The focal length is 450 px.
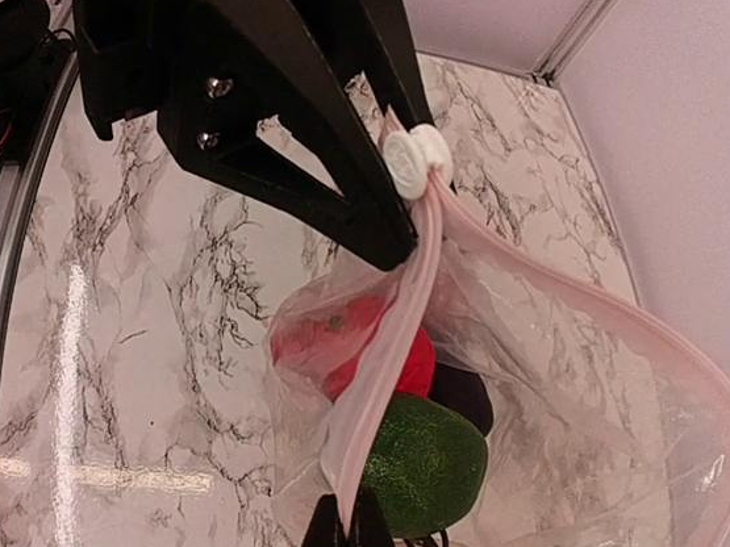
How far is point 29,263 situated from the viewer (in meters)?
0.328

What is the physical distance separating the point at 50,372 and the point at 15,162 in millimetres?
226

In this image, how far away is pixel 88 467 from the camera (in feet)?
0.928

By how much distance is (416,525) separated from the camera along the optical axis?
0.166 metres

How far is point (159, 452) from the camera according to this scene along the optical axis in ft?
1.005

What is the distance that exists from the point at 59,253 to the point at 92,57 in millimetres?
320

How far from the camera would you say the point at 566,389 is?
43.6cm

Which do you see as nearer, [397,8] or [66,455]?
[397,8]

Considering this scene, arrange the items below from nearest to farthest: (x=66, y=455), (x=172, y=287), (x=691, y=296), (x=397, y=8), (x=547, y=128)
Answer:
(x=397, y=8)
(x=66, y=455)
(x=172, y=287)
(x=691, y=296)
(x=547, y=128)

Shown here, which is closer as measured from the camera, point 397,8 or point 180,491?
point 397,8

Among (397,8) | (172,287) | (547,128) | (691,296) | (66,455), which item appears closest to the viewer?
(397,8)

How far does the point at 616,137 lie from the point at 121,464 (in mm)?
729

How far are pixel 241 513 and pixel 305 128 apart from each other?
0.312 meters

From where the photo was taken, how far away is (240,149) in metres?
0.128

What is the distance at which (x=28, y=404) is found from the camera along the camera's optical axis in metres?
0.284

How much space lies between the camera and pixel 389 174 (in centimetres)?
10.5

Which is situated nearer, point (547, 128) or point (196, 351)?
point (196, 351)

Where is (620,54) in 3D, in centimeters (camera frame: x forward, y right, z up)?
(56.6, 39.6, 33.4)

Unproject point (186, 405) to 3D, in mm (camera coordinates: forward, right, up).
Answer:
(328, -141, -105)

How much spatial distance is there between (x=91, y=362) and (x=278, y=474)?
177 millimetres

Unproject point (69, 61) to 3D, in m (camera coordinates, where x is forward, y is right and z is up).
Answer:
(0.430, -0.358, 0.265)

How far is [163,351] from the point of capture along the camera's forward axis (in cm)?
34.0

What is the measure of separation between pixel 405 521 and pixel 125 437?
24.7cm
